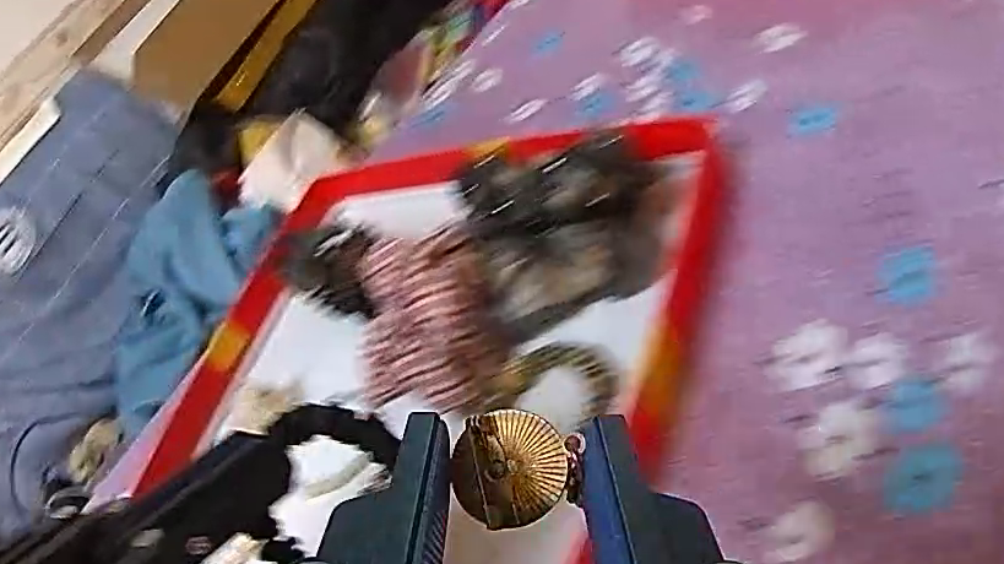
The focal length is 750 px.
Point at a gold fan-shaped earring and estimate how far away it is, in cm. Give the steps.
Location: (509, 480)
Opposite edges: (513, 408), (513, 529)
Apparent size = 529 − 408 = 121 px
True size ≈ 2.0 cm
Depth = focal length × true size ÷ apparent size = 750 × 2.0 ÷ 121 = 12.4 cm
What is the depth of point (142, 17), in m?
1.34
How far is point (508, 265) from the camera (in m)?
0.31
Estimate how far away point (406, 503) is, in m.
0.10
